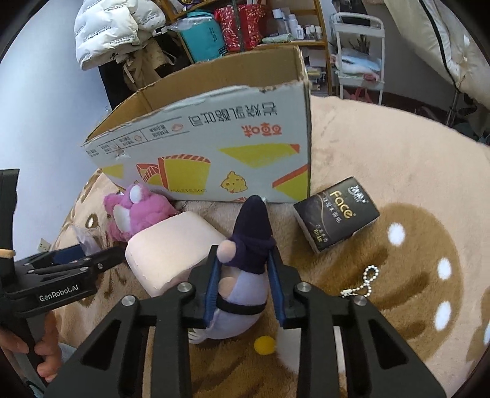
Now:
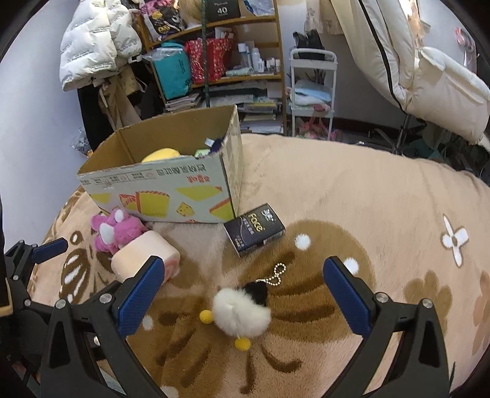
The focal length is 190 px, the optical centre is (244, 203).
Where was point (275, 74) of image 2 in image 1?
[317, 41]
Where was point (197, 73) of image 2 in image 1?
[230, 41]
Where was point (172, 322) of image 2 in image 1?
[213, 346]
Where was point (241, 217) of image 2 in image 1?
[319, 195]
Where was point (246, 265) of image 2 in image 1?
[324, 267]
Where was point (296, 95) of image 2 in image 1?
[343, 63]
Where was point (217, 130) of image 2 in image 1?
[273, 80]
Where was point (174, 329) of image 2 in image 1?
[215, 356]
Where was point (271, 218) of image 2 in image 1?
[362, 199]
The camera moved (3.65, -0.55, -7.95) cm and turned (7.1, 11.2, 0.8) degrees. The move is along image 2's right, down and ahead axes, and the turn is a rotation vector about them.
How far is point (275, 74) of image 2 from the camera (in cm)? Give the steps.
Same point in image 1: (317, 41)
Lens distortion: too large to triangulate
Depth by eye: about 75.7 cm
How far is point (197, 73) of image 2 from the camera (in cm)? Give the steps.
Same point in image 1: (230, 41)
Lens distortion: too large to triangulate
Depth by eye: about 78.2 cm
